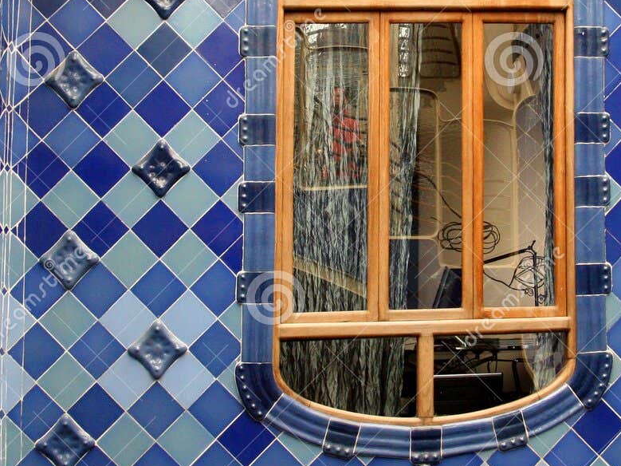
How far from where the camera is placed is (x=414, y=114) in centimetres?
428

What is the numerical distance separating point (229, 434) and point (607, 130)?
5.83 feet

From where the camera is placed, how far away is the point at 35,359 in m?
4.17

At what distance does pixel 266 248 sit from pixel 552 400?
1.18 metres

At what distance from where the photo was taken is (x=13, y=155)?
4186 mm

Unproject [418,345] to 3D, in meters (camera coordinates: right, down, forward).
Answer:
(0.40, 0.42, 4.22)

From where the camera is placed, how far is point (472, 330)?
13.8 ft

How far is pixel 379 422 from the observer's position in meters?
4.17

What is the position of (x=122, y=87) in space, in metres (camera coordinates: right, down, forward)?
(-0.68, -0.53, 4.20)

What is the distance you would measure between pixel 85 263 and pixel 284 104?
0.92 meters

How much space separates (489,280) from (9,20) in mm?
1990

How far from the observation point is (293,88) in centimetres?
423

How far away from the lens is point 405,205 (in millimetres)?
4269

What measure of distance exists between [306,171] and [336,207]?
6.7 inches

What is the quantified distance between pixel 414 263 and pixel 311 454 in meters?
0.79

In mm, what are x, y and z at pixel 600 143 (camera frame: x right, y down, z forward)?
(1078, -333, 4165)

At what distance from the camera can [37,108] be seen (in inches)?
165

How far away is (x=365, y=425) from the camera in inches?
163
